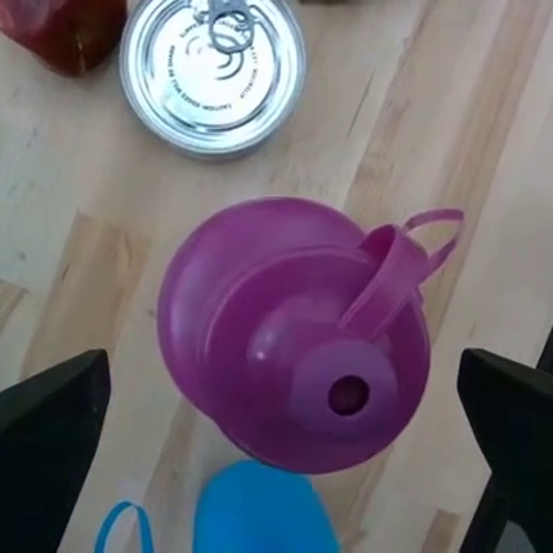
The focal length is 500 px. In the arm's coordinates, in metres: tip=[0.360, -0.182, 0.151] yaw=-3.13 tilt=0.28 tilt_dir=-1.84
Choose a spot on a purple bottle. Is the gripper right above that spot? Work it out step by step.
Purple bottle: pixel (292, 346)
Spot straight below the gripper: (288, 367)
Error right in the image: about -0.004 m
Error up in the image: about 0.010 m
Image right, in the arm's axes = (cos(yaw), sin(yaw)) = (cos(-3.13), sin(-3.13)) = (-1.000, -0.012)
Image up, in the arm's axes = (-sin(yaw), cos(yaw)) = (0.012, -1.000)
Move = error right * image right + error up * image up = -0.004 * (-1.000, -0.012) + 0.010 * (0.012, -1.000) = (0.004, -0.010) m
Target = tip + move = (0.360, -0.182) + (0.004, -0.010) = (0.364, -0.192) m
Length of the move = sqrt(0.004^2 + (-0.010)^2) = 0.011 m
Lined up (within 0.02 m)? 0.011 < 0.02, so yes
